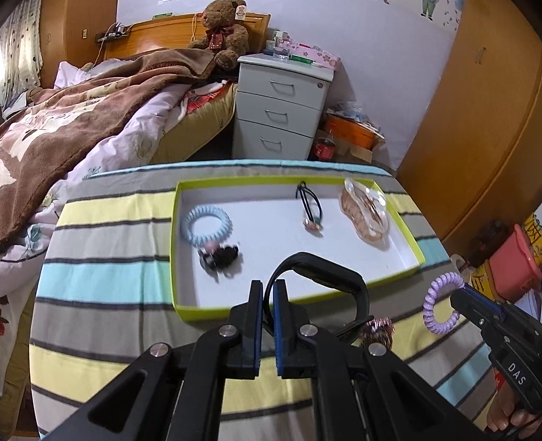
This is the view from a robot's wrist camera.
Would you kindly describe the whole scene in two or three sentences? A black gripper holds a dark, ring-shaped band over a table covered with a striped cloth edged with rows of dark pompoms. On the table is a shallow white tray with a yellow-green rim, holding several hair ties or bands, with a few more items lying outside it. Behind the table are a bed with a brown blanket, a set of drawers and a teddy bear.
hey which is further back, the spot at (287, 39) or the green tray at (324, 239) the spot at (287, 39)
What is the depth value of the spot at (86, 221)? about 21.2 centimeters
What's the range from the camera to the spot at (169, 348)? about 6.3 centimeters
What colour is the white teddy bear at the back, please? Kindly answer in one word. Brown
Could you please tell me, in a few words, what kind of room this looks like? A bedroom
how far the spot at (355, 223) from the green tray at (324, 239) about 5.4 centimeters
